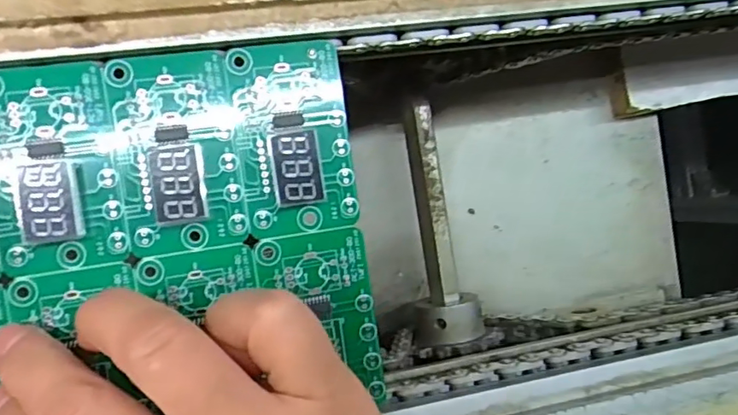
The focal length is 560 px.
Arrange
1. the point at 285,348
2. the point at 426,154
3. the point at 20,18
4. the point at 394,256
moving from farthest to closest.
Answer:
the point at 394,256 → the point at 426,154 → the point at 20,18 → the point at 285,348

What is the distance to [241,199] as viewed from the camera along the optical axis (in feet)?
0.590

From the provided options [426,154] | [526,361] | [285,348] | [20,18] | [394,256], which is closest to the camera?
[285,348]

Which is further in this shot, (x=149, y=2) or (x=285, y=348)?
(x=149, y=2)

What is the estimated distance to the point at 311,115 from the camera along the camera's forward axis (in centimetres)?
18.4

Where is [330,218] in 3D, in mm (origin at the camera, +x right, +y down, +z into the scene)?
(-13, 4, 185)

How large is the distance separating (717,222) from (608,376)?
0.901 meters

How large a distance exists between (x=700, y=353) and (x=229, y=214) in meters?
0.178

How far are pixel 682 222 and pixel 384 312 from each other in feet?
3.026

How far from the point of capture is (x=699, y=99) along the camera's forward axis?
12.51 inches

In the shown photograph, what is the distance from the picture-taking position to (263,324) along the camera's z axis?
5.33 inches

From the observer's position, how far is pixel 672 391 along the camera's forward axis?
7.78 inches

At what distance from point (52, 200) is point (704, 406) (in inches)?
8.91

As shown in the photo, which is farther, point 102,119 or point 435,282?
point 435,282

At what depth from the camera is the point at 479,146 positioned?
0.313 m

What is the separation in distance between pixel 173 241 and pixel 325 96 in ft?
0.222

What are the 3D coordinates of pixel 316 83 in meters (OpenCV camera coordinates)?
(-0.017, -0.041, 0.184)

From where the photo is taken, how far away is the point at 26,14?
0.159m

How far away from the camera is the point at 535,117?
319 millimetres

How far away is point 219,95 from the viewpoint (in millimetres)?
178

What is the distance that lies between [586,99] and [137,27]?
251mm

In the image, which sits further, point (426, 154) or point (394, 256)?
point (394, 256)

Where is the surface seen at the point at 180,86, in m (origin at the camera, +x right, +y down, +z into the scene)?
(-0.059, -0.038, 0.176)
